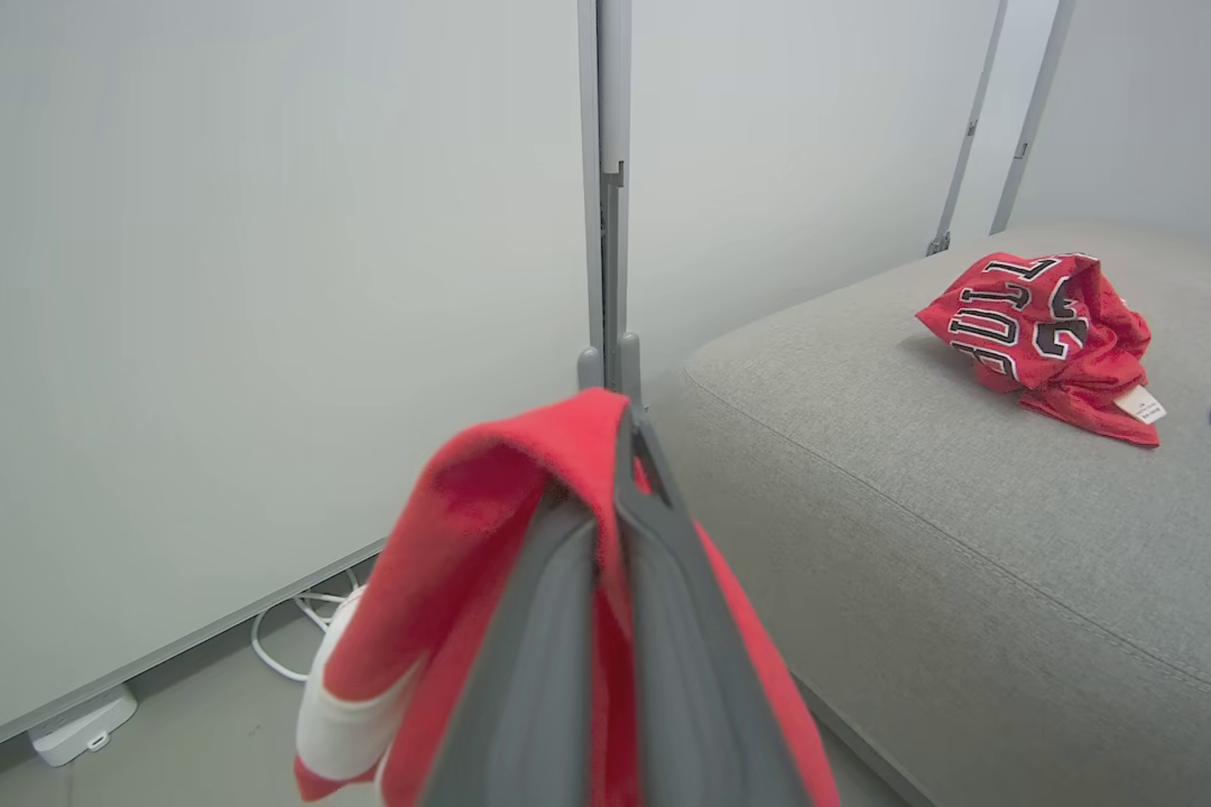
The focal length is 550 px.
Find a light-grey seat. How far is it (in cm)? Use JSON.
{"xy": [1045, 606], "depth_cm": 32.9}
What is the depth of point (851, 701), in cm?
45.5
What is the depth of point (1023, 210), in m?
1.193
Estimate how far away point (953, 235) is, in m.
1.344
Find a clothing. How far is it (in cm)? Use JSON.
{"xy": [1035, 315], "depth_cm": 42.6}
